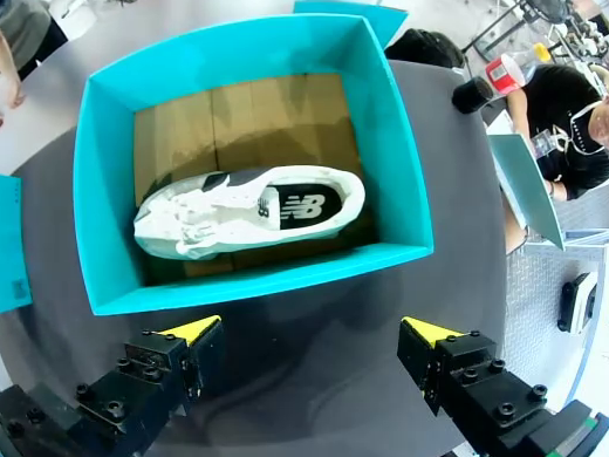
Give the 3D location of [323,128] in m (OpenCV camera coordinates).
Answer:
(0.028, -0.151, 0.350)

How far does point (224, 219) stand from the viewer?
24.3 cm

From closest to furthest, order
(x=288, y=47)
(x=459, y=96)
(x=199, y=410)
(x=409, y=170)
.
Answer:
(x=409, y=170) < (x=288, y=47) < (x=199, y=410) < (x=459, y=96)

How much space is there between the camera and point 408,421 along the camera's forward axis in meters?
0.368

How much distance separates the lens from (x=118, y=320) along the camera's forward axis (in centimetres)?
31.4

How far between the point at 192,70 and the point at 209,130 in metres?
0.098

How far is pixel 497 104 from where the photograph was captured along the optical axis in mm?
653

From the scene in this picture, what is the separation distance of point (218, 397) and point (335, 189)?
1.264 ft

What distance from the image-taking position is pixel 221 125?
0.333 metres

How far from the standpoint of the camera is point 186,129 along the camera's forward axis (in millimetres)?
326

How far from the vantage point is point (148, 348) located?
63 mm

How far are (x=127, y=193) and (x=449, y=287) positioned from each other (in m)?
0.549

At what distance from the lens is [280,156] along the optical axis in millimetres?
343

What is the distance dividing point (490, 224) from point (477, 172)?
0.106 m

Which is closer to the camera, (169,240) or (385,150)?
(169,240)

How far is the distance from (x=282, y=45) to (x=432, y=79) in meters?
0.317

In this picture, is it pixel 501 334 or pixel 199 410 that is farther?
pixel 501 334

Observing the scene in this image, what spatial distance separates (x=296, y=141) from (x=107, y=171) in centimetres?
27.6

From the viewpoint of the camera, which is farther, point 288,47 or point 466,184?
point 466,184

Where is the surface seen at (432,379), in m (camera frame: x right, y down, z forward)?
(0.045, 0.054, 0.067)

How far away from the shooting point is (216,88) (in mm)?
330

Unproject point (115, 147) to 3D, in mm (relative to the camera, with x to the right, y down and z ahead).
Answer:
(-271, -117, 262)

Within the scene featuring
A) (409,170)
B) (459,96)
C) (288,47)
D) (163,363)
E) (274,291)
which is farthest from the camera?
(459,96)
